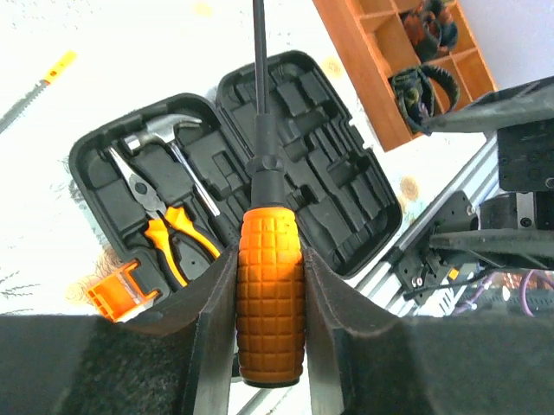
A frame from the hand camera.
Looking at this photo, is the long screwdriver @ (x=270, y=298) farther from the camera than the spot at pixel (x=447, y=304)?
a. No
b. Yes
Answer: a. No
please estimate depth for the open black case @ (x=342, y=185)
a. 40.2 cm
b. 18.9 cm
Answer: a. 40.2 cm
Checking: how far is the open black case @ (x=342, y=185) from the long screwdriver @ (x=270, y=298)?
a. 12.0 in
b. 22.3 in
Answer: a. 12.0 in
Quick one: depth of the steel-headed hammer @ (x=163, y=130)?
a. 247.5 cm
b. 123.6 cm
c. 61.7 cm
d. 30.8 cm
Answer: d. 30.8 cm
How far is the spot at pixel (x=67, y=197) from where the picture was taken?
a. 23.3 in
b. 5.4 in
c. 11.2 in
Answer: c. 11.2 in
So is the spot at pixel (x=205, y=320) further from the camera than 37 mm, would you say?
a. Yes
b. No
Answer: a. Yes
